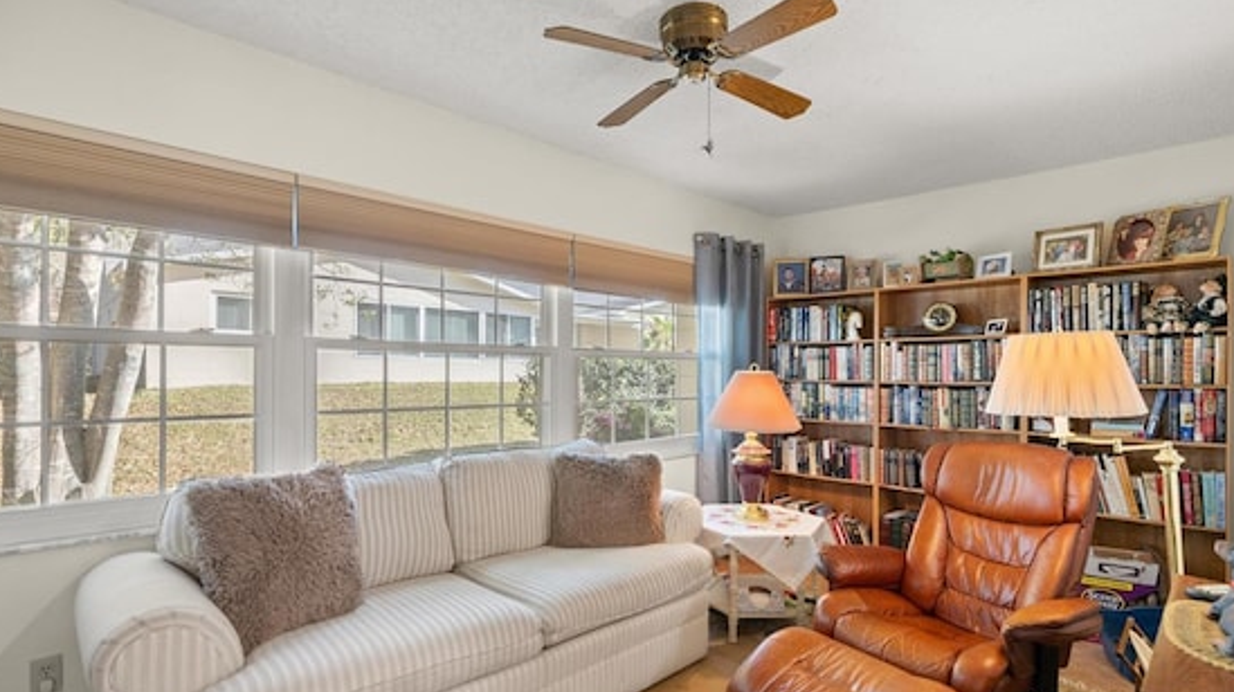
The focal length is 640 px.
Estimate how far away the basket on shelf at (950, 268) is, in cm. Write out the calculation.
Opposite edges: (920, 268), (974, 263)
Real size ≈ 31.9 cm
Size in pixels = √((974 - 920)² + (268 - 263)²) = 54 px
Depth = focal length × real size / size in pixels = 640 × 31.9 / 54 = 378.1 cm
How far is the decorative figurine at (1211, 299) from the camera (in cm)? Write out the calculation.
Opposite edges: (1209, 277), (1209, 329)
Real size ≈ 24.3 cm
Size in pixels = 329 - 277 = 52 px
Depth = focal length × real size / size in pixels = 640 × 24.3 / 52 = 299.1 cm
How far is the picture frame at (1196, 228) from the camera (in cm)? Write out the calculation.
Opposite edges: (1166, 229), (1224, 228)
Real size ≈ 27.9 cm
Size in pixels = √((1224 - 1166)² + (229 - 228)²) = 58 px
Depth = focal length × real size / size in pixels = 640 × 27.9 / 58 = 307.9 cm
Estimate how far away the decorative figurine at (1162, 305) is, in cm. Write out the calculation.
Opposite edges: (1165, 283), (1165, 333)
Real size ≈ 24.3 cm
Size in pixels = 333 - 283 = 50 px
Depth = focal length × real size / size in pixels = 640 × 24.3 / 50 = 311.0 cm
